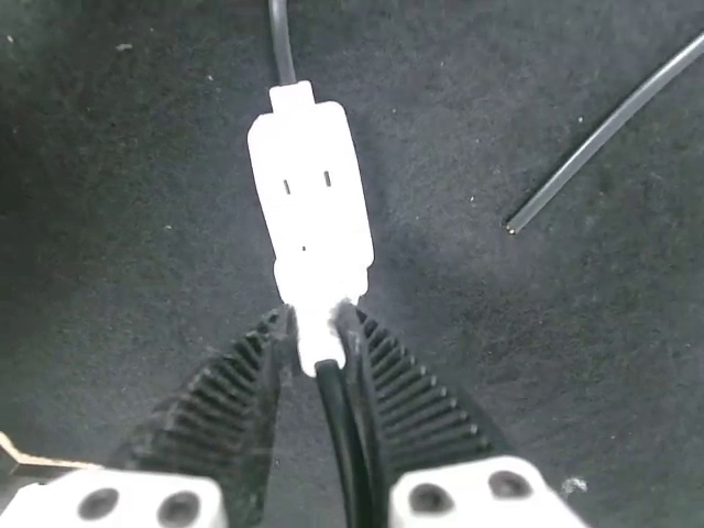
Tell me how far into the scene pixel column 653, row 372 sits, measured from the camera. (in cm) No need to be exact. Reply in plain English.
The image puts pixel column 653, row 372 at a depth of 19 centimeters.
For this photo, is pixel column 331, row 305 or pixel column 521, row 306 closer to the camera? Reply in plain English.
From the camera's viewpoint, the closer of pixel column 331, row 305 and pixel column 521, row 306 is pixel column 331, row 305.
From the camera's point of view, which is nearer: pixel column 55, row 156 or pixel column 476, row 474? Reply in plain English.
Of pixel column 55, row 156 and pixel column 476, row 474, the shallower in depth is pixel column 476, row 474.
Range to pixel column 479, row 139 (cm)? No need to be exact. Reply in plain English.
Relative to the camera, pixel column 479, row 139 sits at a depth of 15 centimeters.
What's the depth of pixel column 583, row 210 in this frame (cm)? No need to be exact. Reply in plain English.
Pixel column 583, row 210 sits 16 centimeters from the camera.
